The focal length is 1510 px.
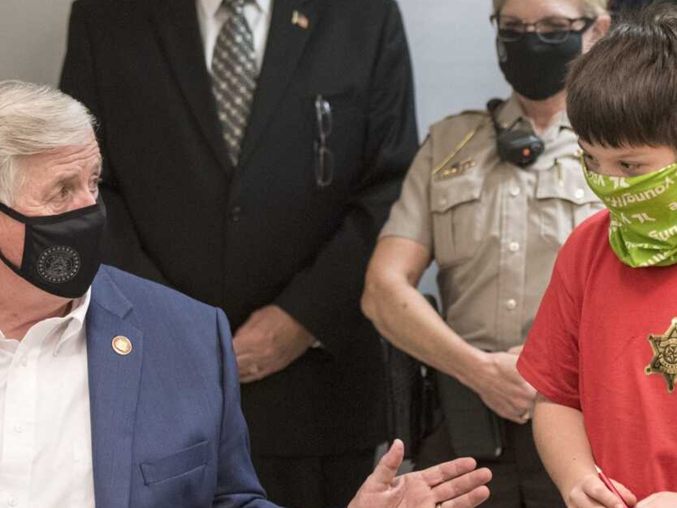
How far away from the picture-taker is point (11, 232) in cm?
242

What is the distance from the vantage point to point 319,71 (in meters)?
3.88

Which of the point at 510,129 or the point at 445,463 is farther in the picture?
the point at 510,129

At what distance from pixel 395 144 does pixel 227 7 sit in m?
0.57

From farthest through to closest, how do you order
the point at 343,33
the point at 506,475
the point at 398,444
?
the point at 343,33
the point at 506,475
the point at 398,444

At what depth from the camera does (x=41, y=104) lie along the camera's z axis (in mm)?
2435

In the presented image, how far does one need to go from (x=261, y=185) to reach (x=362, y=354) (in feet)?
1.63

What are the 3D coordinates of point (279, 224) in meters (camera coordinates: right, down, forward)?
(-0.15, -0.08, 3.84)

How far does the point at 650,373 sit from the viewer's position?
240cm

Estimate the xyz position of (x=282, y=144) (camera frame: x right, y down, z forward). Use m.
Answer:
(-0.14, -0.28, 3.84)

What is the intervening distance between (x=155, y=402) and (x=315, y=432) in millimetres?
1403

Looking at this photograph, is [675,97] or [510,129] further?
[510,129]

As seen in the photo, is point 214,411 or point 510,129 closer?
point 214,411

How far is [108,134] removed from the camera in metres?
3.90

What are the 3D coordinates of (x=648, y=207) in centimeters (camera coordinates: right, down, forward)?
(48, -7, 235)

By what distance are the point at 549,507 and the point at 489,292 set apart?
1.59ft

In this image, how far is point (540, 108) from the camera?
3.45 meters

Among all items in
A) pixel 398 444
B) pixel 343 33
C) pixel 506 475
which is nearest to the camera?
pixel 398 444

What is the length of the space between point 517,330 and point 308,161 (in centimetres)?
78

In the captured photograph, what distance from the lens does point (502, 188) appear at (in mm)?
3416

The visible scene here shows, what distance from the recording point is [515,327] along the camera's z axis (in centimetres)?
338

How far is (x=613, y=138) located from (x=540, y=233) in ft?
3.36

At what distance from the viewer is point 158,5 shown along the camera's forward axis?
3987 mm
